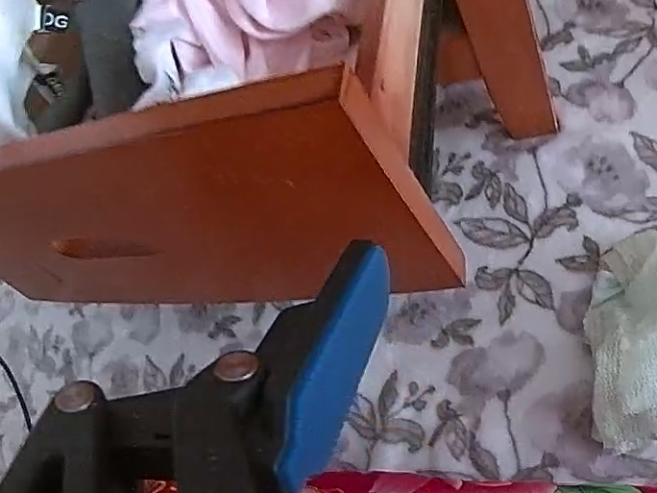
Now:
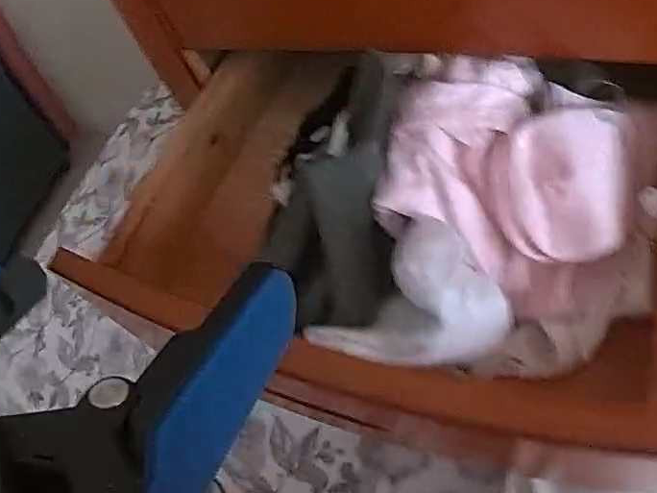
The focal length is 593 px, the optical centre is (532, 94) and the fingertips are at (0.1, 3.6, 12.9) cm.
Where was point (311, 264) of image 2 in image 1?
[86, 99]
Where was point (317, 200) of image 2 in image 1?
[81, 30]
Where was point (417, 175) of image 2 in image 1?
out of view
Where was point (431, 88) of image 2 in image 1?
out of view
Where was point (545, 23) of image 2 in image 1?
out of view
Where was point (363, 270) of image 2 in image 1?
[120, 82]
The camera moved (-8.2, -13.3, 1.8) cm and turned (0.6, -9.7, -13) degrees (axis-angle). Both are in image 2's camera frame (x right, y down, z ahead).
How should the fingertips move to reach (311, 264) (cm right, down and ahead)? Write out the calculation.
Same point in image 1: (86, 99)
Lens distortion: too large to triangulate
Depth by eye ≈ 27.8 cm
Right of the camera ≈ -11.3 cm
Down from the camera ≈ 8.7 cm
From the fingertips = (right, down, depth) - fingertips = (-11.3, 8.7, 27.8) - (0.1, 3.6, 12.9) = (-11.4, 5.1, 14.9) cm
Between the fingers? no
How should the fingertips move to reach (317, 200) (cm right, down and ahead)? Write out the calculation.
Same point in image 1: (81, 30)
Lens distortion: too large to triangulate
Depth by eye ≈ 27.3 cm
Right of the camera ≈ -10.5 cm
Down from the camera ≈ 5.2 cm
From the fingertips = (right, down, depth) - fingertips = (-10.5, 5.2, 27.3) - (0.1, 3.6, 12.9) = (-10.6, 1.6, 14.4) cm
Between the fingers? no
